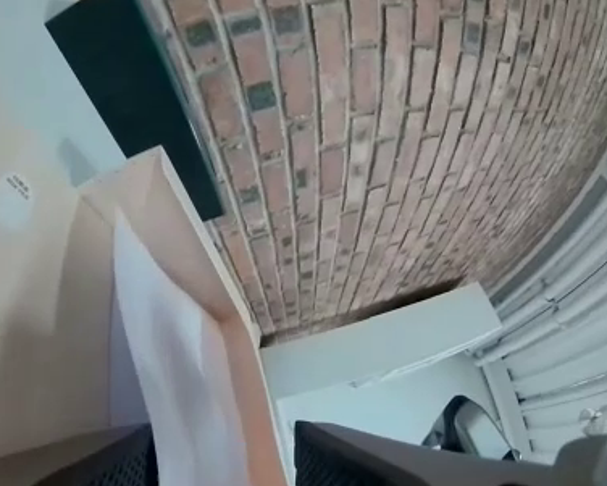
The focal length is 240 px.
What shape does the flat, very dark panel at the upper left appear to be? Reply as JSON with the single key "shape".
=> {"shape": "rectangle"}
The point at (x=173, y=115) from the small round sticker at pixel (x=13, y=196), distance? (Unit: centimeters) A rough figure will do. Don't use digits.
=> sixteen centimetres
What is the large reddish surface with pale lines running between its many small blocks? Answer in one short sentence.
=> It is a brick wall.
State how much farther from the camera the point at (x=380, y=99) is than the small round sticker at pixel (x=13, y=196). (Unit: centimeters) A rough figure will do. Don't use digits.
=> thirty-nine centimetres
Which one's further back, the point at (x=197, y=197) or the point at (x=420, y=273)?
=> the point at (x=420, y=273)
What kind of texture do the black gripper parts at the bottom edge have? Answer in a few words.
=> A fine mesh-like texture
